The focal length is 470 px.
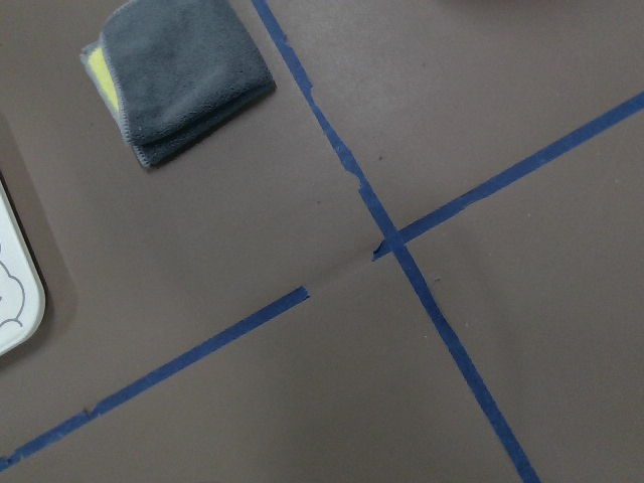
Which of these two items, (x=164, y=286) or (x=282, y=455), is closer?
(x=282, y=455)

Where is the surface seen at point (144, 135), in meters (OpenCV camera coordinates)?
(-0.133, -0.078, 0.346)

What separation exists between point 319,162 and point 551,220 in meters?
0.165

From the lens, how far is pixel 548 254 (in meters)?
0.307

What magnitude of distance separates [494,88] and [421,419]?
9.18 inches

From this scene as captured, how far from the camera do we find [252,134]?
1.168 ft

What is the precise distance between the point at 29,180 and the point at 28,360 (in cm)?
14.8

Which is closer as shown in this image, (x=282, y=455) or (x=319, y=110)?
(x=282, y=455)

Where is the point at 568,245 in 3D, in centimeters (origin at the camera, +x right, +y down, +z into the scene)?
(16.1, 0.3, 30.6)

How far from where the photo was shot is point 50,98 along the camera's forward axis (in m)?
0.395

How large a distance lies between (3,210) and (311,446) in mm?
312

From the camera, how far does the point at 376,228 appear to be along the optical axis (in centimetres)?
33.0

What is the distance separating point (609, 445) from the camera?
0.288m

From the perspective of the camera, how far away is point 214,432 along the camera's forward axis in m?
0.336

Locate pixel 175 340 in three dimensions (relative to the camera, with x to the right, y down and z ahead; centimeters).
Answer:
(-11.1, 7.6, 34.9)

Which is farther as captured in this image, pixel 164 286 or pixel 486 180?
pixel 164 286

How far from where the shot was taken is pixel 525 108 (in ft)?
1.051

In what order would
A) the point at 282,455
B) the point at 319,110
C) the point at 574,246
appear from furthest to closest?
the point at 319,110
the point at 282,455
the point at 574,246

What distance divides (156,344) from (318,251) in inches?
5.61

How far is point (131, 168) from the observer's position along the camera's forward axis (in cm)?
37.2

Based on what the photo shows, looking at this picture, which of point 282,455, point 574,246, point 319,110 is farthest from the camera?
point 319,110

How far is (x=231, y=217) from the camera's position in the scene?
351 millimetres

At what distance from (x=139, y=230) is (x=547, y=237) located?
0.298m
